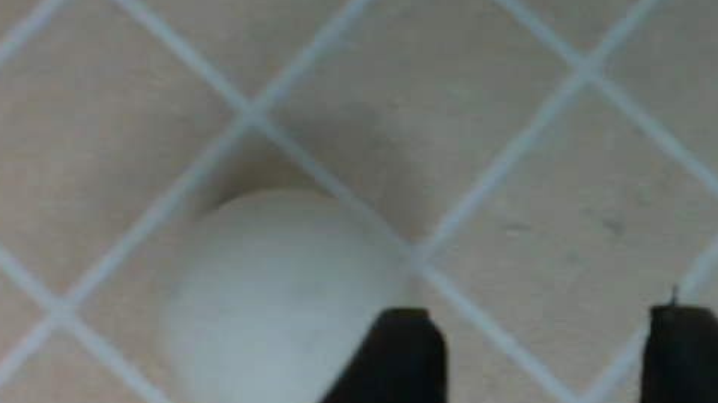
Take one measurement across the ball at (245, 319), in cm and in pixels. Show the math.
Physical size ≈ 3.9 cm
Edges: (177, 394), (349, 207)
Apparent size = √((349 − 177)² + (394 − 207)²) = 254 px
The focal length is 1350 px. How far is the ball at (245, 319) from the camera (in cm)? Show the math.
Depth = focal length × physical size ÷ apparent size = 1350 × 3.9 ÷ 254 = 20.7 cm
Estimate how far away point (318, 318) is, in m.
0.207
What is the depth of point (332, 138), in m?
0.244
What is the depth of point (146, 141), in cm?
24.1
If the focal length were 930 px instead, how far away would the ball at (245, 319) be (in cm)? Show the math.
Depth = focal length × physical size ÷ apparent size = 930 × 3.9 ÷ 254 = 14.3 cm
